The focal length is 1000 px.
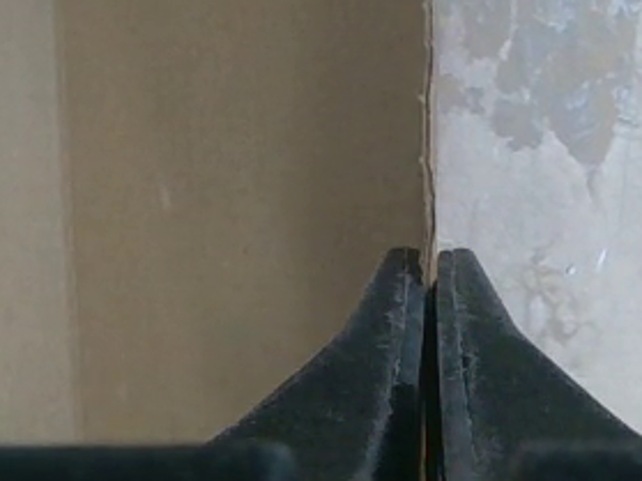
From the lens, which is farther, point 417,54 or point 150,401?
point 150,401

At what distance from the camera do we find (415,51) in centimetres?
17.4

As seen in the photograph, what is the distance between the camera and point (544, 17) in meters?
0.288

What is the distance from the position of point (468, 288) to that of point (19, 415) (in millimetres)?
161

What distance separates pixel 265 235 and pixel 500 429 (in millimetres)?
127

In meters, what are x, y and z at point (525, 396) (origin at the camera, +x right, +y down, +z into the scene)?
(0.018, 0.014, 0.089)

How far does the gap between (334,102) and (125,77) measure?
0.059 m

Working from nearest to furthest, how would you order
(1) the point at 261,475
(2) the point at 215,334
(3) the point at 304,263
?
1. (1) the point at 261,475
2. (3) the point at 304,263
3. (2) the point at 215,334

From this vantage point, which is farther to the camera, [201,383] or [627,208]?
[627,208]

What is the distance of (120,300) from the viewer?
23.7 cm

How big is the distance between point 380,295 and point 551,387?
33 millimetres

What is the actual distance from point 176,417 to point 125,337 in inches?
0.87

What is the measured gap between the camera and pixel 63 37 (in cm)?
23.5

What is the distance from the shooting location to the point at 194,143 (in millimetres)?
214

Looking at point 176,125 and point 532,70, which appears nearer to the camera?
point 176,125

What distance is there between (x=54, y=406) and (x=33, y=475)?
0.228 m

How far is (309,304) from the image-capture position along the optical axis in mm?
201

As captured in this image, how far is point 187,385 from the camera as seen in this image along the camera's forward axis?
0.229m

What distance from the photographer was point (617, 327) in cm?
32.4

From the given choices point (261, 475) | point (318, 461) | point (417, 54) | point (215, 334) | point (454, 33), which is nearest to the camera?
point (261, 475)

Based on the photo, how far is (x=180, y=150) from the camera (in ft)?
0.711

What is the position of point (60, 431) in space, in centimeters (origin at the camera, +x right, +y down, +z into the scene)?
(-6.3, 4.7, 26.0)

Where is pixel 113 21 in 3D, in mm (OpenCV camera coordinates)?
(-45, -48, 224)
